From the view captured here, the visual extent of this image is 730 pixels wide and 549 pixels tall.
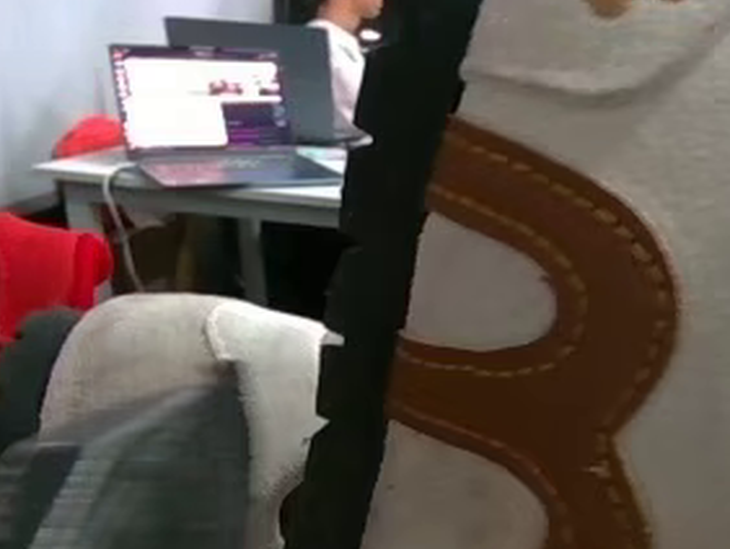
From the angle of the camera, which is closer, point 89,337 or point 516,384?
point 516,384

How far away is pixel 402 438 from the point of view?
0.109 meters

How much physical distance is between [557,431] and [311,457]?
3.5 centimetres

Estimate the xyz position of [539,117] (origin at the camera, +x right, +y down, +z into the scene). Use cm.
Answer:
(1.7, -1.5, 9.7)

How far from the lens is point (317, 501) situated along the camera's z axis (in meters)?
0.120

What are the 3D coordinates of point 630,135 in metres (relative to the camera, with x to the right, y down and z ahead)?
(0.024, -0.013, 0.092)

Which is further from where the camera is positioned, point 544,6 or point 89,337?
point 89,337

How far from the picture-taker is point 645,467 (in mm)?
92

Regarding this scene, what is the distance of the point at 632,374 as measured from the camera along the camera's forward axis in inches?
3.60

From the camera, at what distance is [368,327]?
0.369 ft

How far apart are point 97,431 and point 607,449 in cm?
4.6

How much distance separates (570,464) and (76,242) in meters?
0.180

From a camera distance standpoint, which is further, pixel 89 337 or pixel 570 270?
pixel 89 337

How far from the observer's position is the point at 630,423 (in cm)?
9.3

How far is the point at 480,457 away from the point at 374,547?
20 millimetres

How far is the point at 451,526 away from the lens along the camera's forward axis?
0.106 meters

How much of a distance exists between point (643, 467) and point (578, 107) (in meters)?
0.034

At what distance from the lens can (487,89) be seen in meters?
0.100

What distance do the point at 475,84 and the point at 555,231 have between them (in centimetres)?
1.8

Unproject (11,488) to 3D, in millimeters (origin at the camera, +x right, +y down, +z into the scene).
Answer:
(-25, 15, 74)

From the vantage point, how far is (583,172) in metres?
0.093
